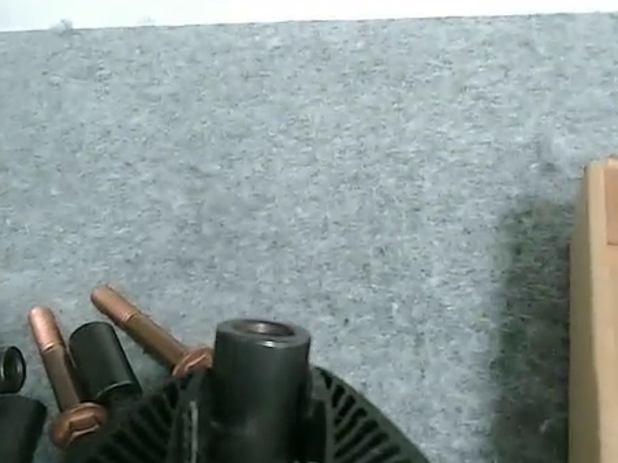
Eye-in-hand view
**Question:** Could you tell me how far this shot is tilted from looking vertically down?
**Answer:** Approx. 46°.

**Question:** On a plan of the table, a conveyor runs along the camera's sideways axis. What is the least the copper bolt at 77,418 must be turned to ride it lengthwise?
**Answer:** Approx. 54°.

